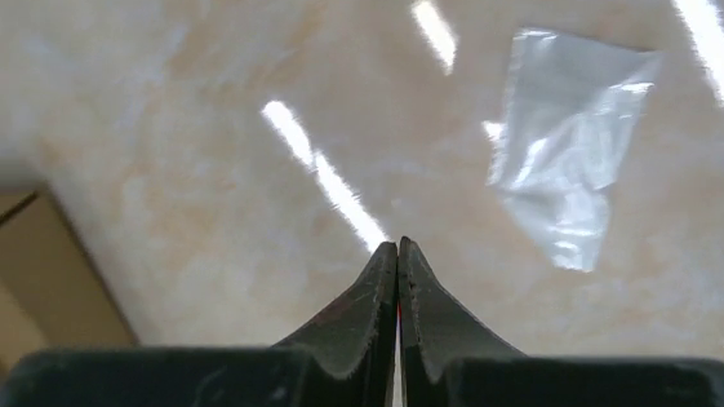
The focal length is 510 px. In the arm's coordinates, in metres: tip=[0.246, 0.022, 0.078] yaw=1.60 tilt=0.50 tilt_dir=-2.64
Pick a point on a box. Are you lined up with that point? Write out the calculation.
Box: pixel (54, 300)
Where the gripper would land: (439, 165)
Error right in the picture ~ -0.187 m
Error up in the picture ~ -0.082 m
Picture right, in the arm's axes = (cos(yaw), sin(yaw)) = (cos(1.60), sin(1.60)) = (-0.029, 1.000)
Picture up, in the arm's axes = (-sin(yaw), cos(yaw)) = (-1.000, -0.029)
Move = error right * picture right + error up * picture up = -0.187 * (-0.029, 1.000) + (-0.082) * (-1.000, -0.029) = (0.087, -0.185) m
Goal = tip + move = (0.246, 0.022) + (0.087, -0.185) = (0.333, -0.163) m
Length of the move = sqrt(0.087**2 + (-0.185)**2) = 0.204 m
Lined up (within 0.02 m)? 0.204 >= 0.02, so no
